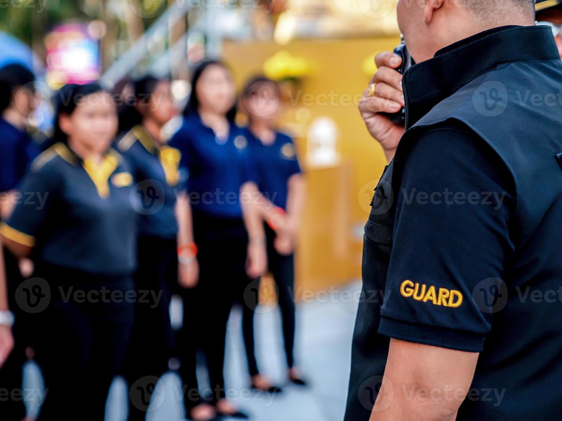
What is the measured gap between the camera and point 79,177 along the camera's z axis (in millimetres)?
2726

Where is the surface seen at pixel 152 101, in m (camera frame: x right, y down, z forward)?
(-0.75, -0.64, 3.63)

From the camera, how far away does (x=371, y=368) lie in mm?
1146

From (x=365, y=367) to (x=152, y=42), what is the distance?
779 cm

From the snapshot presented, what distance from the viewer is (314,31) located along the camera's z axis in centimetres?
760

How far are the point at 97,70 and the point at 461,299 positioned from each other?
59.9ft

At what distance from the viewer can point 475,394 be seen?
103cm

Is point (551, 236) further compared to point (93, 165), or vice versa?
point (93, 165)

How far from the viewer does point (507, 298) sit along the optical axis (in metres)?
1.01

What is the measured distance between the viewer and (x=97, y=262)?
8.87 ft

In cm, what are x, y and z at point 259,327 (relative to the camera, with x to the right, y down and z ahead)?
(-17, 94, 498)

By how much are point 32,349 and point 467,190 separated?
2.40 metres

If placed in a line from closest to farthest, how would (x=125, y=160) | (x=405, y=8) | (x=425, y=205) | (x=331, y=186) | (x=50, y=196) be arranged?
1. (x=425, y=205)
2. (x=405, y=8)
3. (x=50, y=196)
4. (x=125, y=160)
5. (x=331, y=186)

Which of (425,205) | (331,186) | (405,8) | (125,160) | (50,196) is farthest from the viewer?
(331,186)

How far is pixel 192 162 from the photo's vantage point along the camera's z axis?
3612mm

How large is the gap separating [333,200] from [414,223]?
4930mm

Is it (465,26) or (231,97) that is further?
(231,97)

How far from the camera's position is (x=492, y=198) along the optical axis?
3.04 ft

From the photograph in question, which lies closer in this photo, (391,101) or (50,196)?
(391,101)

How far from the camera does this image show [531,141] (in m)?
0.99

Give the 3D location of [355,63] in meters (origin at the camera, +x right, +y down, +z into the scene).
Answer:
(0.77, -1.51, 6.38)

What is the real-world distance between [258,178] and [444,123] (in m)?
3.15

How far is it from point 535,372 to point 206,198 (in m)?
2.68
